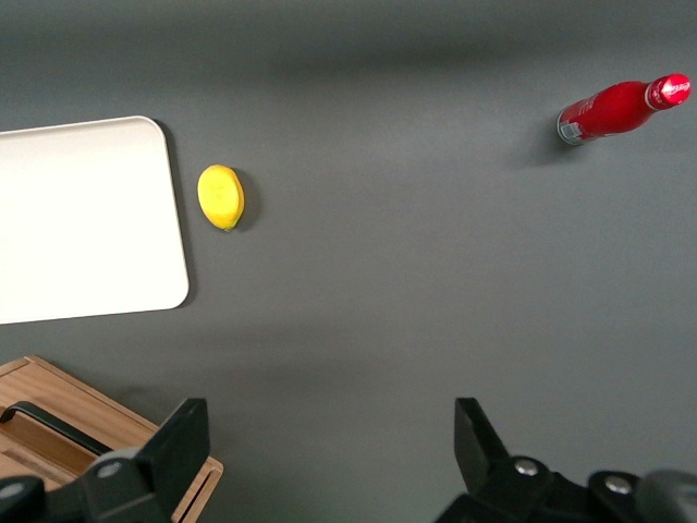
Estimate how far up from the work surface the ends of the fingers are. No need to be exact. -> about 44 cm
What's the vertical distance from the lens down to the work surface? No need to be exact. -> about 58 cm
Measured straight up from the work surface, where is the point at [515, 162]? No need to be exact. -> about 0 cm
